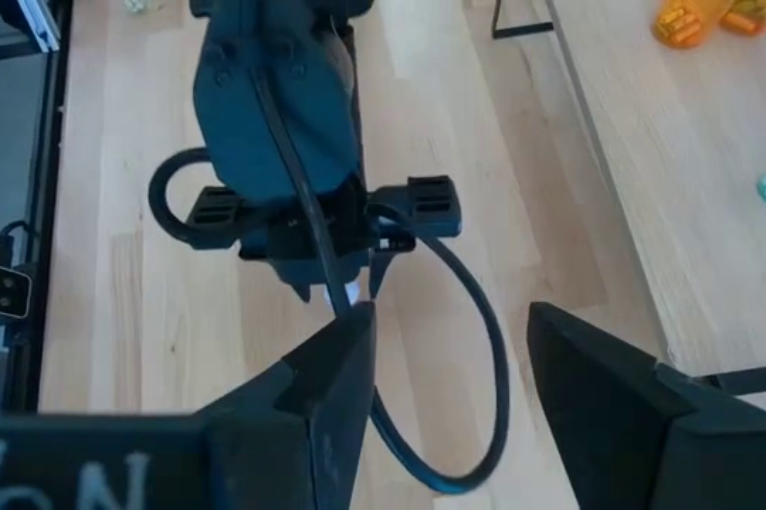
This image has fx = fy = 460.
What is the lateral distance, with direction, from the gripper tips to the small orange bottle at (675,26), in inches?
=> 7.0 in to the right.
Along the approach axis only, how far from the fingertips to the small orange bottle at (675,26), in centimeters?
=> About 25.5 cm.
